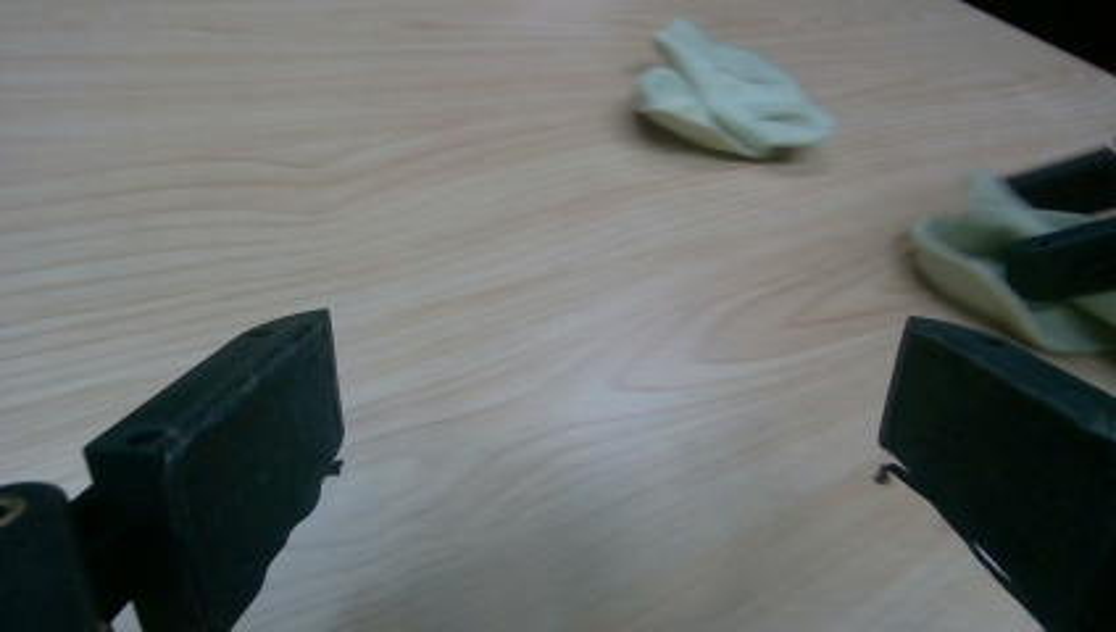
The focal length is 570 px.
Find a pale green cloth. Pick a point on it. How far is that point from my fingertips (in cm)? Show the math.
Where the fingertips would meet: at (606, 354), depth ~ 11.4 cm
Pale green cloth: at (722, 98), depth ~ 26.8 cm
Forward = object depth - fingertip depth = 26.8 - 11.4 = 15.4 cm
Right of the fingertips ~ 6.8 cm
Down from the fingertips ~ -11.0 cm
Straight-line distance = sqrt(forward**2 + right**2 + down**2) = sqrt(15.4**2 + 6.8**2 + (-11.0)**2) = 20.1 cm
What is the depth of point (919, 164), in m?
0.282
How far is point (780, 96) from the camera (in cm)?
27.3
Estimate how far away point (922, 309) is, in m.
0.203
